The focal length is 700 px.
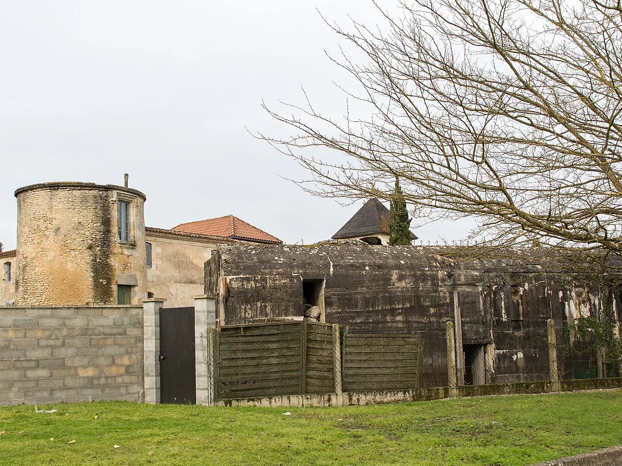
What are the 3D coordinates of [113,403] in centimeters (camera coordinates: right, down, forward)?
(-351, 304, 1247)

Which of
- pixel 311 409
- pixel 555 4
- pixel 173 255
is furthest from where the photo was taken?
pixel 173 255

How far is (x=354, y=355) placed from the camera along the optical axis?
1365cm

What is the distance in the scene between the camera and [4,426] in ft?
32.4

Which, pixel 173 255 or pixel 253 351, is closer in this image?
pixel 253 351

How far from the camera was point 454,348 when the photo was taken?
1459cm

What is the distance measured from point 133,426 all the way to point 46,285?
18.8 metres

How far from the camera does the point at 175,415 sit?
10871 millimetres

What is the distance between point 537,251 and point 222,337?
21.3 feet

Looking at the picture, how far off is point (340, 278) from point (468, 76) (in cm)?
715

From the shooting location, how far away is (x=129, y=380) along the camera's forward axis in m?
13.0

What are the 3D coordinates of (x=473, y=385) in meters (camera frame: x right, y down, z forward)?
(3.44, 3.23, 14.76)

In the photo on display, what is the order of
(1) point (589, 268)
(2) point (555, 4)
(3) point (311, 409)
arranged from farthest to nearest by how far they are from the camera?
(1) point (589, 268) > (3) point (311, 409) > (2) point (555, 4)

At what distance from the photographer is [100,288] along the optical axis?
27.5 m

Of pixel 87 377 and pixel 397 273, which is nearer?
pixel 87 377

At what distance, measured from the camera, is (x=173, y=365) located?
1303 centimetres

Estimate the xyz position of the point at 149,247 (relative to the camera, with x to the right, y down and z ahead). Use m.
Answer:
(-8.29, 0.76, 36.06)

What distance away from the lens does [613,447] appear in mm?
8225

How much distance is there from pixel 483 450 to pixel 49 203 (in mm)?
23086

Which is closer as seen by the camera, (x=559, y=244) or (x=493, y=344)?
(x=559, y=244)

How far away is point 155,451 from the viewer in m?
7.74

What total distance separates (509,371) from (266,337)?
7149 millimetres

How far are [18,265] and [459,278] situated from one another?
18456 mm
